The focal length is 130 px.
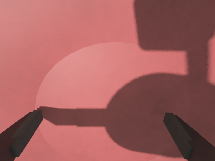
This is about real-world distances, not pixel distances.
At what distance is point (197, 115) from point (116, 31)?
104 millimetres

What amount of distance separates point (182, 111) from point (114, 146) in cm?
7.4

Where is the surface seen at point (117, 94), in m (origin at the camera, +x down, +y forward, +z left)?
(0.012, 0.108, -0.009)

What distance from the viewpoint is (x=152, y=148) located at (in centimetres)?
13.5

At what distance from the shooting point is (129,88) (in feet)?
0.347

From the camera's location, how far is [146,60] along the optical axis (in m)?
0.097

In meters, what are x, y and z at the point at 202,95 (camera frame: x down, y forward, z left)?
(0.013, 0.108, -0.080)

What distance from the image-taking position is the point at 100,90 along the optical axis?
106mm

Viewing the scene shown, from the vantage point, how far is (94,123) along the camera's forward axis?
11.9cm

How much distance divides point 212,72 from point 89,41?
9.3cm

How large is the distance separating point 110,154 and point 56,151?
0.056 metres

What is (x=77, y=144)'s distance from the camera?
0.129m

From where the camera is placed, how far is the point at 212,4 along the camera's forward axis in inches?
2.92

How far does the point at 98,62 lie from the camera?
96mm

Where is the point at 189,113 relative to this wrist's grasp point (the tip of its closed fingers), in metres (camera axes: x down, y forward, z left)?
(0.001, 0.010, -0.079)

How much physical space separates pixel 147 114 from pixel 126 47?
0.211 ft

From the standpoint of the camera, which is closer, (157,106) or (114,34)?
(114,34)

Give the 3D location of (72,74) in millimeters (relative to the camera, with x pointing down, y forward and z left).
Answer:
(-5, 99, 27)

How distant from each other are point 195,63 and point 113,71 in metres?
0.062

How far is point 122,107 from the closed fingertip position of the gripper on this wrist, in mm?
18

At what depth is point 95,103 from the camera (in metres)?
0.110

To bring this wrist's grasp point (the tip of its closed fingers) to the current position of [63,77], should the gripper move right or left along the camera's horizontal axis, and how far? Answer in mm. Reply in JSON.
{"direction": "left", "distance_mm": 31}

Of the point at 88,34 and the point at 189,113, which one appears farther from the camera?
the point at 189,113
